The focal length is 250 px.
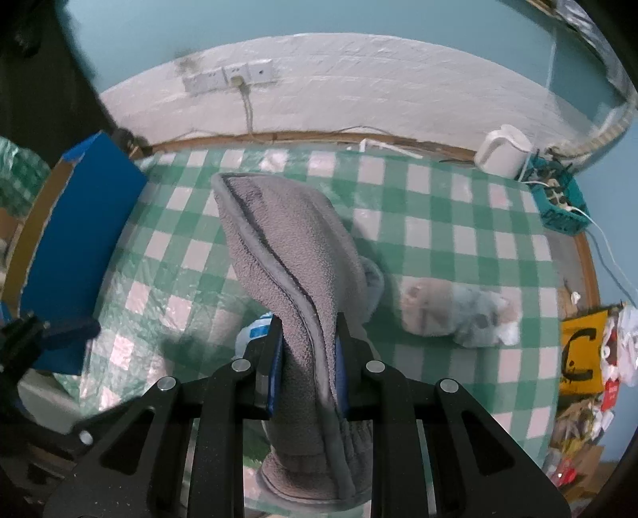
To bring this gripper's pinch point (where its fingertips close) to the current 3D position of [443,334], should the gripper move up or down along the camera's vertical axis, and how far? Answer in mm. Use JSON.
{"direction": "down", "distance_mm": 31}

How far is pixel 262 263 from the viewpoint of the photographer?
0.372 ft

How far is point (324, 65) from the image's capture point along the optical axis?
56.5 centimetres

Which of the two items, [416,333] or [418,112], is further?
[418,112]

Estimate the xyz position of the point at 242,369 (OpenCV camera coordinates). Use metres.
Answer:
(-0.022, 0.037, 0.074)

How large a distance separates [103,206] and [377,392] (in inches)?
13.45

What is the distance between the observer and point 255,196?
0.132 metres

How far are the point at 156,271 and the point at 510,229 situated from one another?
1.425 ft

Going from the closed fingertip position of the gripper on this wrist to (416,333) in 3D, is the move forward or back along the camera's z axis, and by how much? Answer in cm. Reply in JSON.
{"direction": "forward", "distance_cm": 6.4}

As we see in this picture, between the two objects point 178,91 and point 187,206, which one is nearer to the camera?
point 187,206

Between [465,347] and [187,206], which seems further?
[187,206]

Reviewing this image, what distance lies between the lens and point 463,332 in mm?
178

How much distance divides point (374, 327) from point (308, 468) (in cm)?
15.6

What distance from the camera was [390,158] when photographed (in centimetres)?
27.2

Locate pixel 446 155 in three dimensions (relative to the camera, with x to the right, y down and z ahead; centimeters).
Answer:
(51.2, -38.3, 75.8)

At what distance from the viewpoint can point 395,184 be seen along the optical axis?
0.881ft

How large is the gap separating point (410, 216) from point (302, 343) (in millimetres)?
215

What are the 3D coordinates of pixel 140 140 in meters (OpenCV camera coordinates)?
(-0.816, -0.572, 0.885)

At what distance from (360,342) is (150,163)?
395 mm

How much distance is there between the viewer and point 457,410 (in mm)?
51

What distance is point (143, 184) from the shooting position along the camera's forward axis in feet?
0.945

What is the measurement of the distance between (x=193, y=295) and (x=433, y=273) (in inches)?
10.01

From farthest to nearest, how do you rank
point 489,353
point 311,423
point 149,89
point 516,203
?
point 149,89 → point 516,203 → point 489,353 → point 311,423

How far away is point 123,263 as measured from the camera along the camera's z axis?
0.811ft

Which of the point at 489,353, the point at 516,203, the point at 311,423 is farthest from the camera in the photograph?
the point at 516,203

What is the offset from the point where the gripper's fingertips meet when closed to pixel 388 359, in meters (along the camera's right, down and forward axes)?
(0.073, 0.057, 0.076)

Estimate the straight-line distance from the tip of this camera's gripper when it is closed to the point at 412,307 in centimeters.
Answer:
11.6
